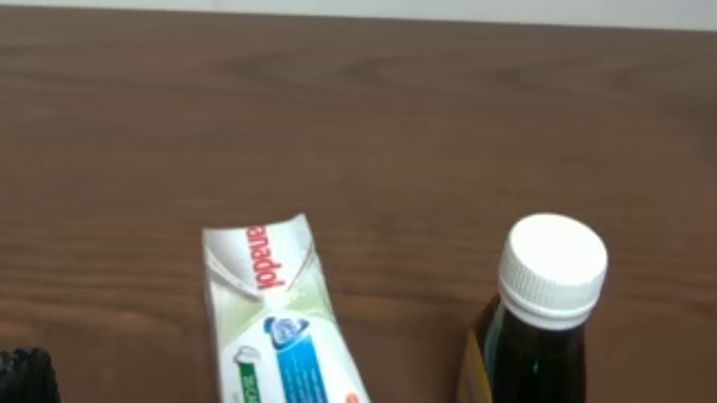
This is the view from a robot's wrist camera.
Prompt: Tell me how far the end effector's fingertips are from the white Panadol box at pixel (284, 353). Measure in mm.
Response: About 183 millimeters

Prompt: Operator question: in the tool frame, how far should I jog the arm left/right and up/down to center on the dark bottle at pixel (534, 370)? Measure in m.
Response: Right by 0.046 meters, down by 0.088 meters

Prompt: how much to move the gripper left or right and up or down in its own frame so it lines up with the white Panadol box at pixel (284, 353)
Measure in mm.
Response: Left by 37 millimeters, down by 121 millimeters

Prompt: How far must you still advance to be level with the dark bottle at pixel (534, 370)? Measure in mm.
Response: About 90 millimeters

